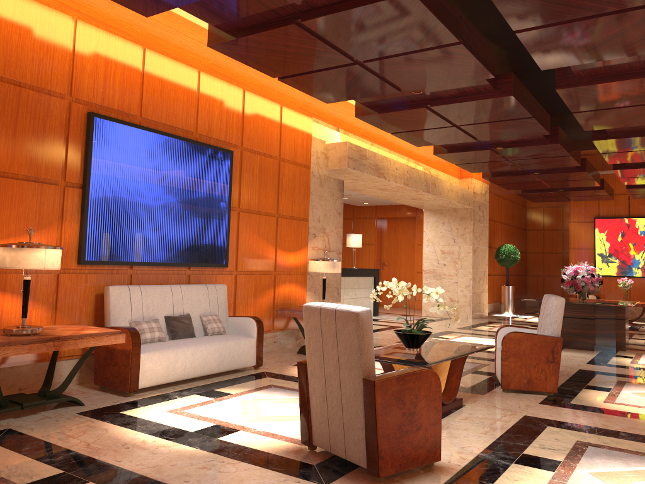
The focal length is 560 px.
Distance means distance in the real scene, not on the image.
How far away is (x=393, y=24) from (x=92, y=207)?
3245mm

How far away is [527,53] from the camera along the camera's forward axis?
25.0ft

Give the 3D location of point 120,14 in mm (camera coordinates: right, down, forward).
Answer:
(-2065, -2094, 5709)

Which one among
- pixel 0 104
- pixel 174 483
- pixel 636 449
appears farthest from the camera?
pixel 0 104

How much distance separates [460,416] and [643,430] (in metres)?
1.38

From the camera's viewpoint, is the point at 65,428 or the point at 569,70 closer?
the point at 65,428

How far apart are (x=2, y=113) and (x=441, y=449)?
14.1ft

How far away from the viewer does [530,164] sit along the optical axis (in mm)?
10905

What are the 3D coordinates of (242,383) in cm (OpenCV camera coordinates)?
(-80, 163, 555)

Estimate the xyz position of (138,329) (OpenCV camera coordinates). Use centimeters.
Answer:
(-174, 104, 530)

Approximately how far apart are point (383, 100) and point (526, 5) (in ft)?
9.99

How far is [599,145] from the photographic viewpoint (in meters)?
9.06

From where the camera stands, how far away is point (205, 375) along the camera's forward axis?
585 cm

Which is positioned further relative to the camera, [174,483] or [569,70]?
[569,70]

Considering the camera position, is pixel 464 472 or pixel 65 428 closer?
pixel 464 472

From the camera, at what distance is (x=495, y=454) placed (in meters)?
3.65

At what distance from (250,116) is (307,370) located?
14.8ft

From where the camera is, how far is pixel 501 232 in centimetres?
1721

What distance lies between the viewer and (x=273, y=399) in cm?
494

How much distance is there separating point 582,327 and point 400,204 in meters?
7.23

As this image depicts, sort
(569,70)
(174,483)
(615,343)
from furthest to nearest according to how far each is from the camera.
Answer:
(615,343) → (569,70) → (174,483)

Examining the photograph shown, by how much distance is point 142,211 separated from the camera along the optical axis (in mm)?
5800

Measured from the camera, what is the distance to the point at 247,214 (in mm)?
7254
